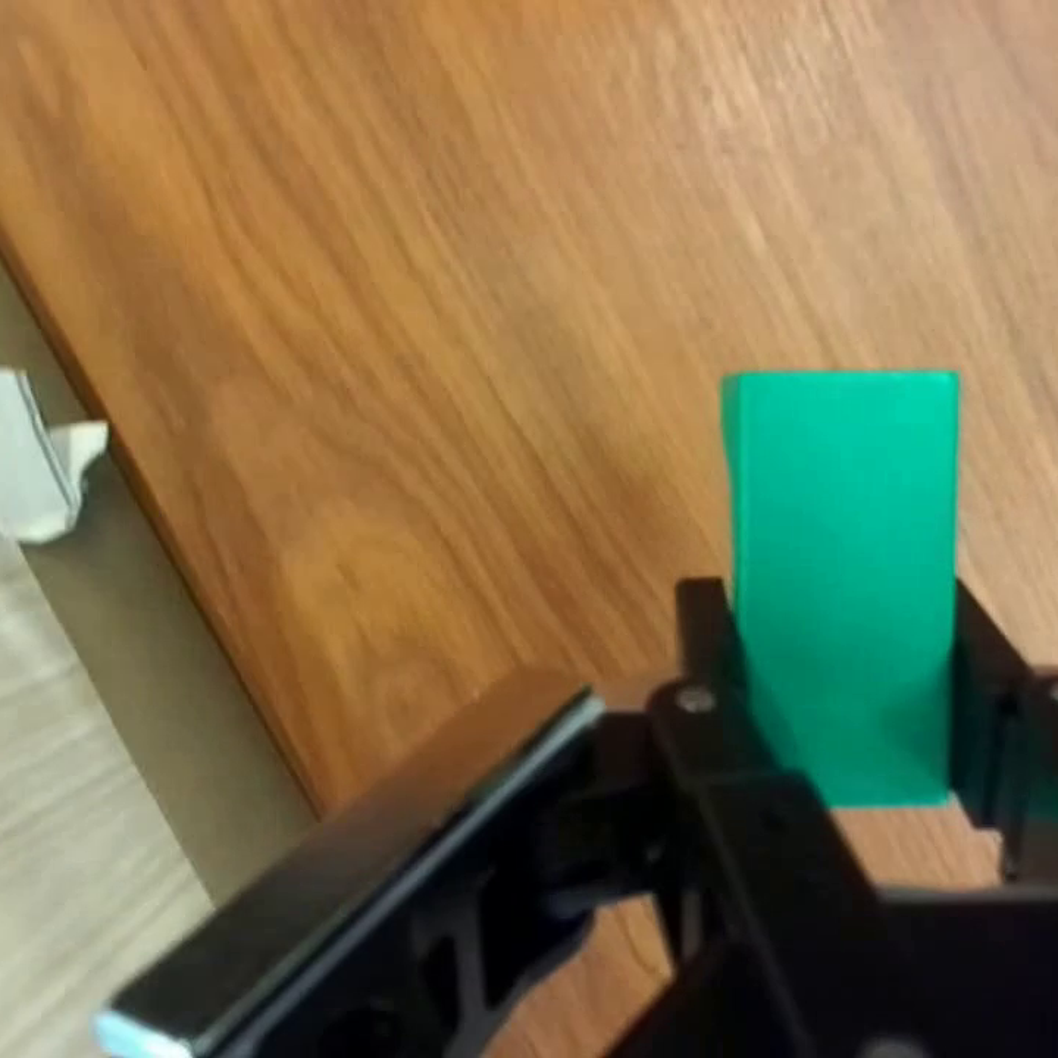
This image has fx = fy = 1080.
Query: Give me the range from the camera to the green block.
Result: ~5.8in
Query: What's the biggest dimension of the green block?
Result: ~2.4in
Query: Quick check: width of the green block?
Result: ~1.2in
